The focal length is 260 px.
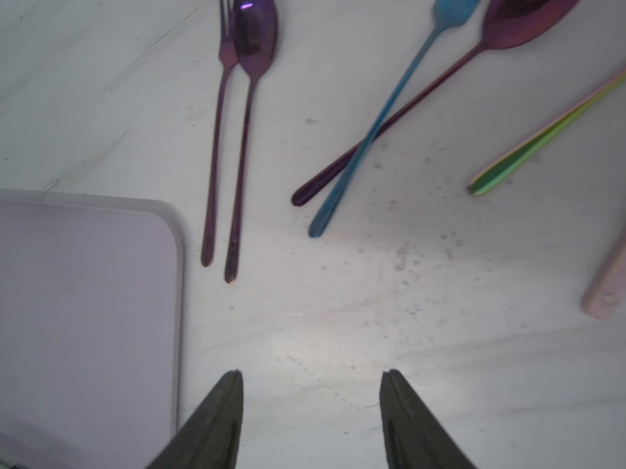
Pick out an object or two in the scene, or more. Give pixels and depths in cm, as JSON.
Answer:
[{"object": "violet fork", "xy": [216, 142], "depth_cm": 22.2}, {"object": "blue fork", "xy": [377, 121], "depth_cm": 18.5}, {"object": "plum spoon", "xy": [515, 28], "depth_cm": 16.1}, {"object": "rainbow-tinted handle", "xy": [557, 126], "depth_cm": 15.5}]

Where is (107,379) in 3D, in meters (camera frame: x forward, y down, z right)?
(0.260, 0.133, -0.202)

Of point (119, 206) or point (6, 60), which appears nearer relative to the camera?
point (119, 206)

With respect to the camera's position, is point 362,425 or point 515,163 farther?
point 362,425

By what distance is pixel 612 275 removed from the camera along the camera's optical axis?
0.149m

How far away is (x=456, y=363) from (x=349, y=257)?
9.4 centimetres

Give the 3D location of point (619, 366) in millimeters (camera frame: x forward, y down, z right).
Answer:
(148, 70, 175)

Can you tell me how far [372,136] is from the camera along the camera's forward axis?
0.186m

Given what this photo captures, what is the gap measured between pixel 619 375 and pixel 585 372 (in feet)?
0.052

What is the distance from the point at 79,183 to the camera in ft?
0.885

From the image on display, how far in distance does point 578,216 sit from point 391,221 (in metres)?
0.107

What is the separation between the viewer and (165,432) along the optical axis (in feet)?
0.790

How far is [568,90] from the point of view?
157 millimetres

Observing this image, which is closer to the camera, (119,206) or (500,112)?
(500,112)

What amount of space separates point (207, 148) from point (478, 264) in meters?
0.224

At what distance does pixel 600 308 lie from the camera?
151mm

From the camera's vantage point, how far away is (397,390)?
82 mm

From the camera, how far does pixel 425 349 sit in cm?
17.6
